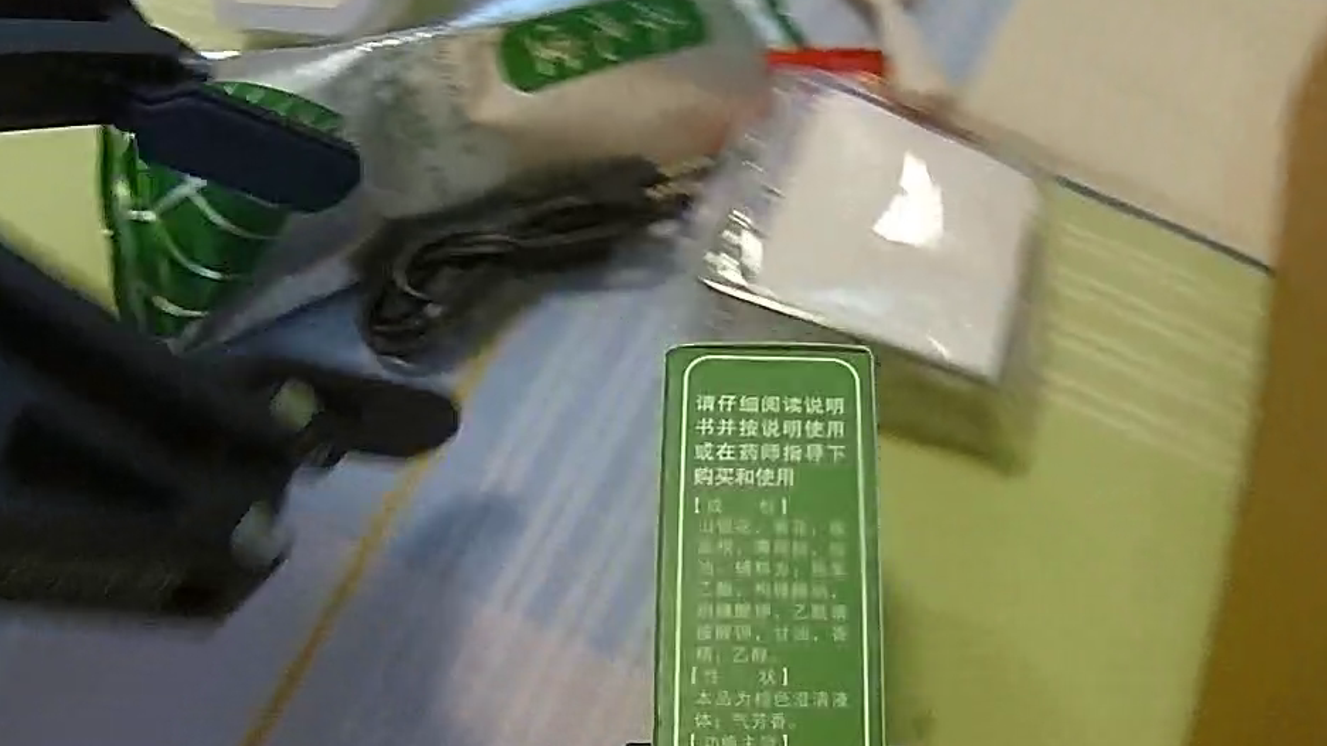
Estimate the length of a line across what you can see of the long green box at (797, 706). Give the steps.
True size ≈ 2.5 cm
Edge pixels: (655, 706), (884, 706)
Apparent size = 884 − 655 = 229 px
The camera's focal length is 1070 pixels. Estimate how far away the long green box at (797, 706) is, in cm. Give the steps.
Distance = focal length × true size / apparent size = 1070 × 2.5 / 229 = 11.7 cm
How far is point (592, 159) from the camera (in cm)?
24.4
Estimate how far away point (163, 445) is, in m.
0.115
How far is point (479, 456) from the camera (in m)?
0.222
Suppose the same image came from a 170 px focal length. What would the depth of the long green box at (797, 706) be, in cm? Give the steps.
Distance = focal length × true size / apparent size = 170 × 2.5 / 229 = 1.9 cm
